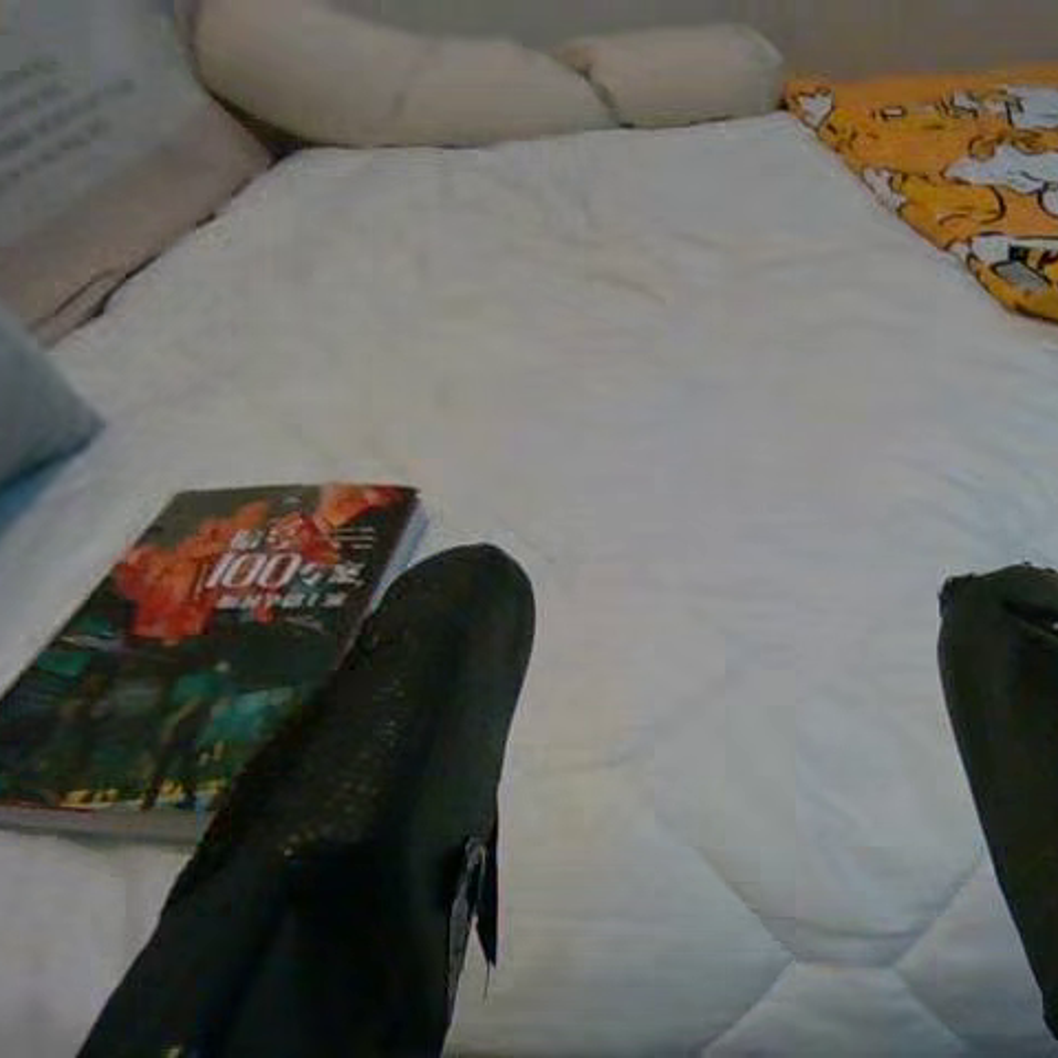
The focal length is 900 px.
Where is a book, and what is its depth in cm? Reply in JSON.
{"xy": [195, 627], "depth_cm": 40.3}
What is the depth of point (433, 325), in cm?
68.4
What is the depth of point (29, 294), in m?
0.73
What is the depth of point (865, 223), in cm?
81.9
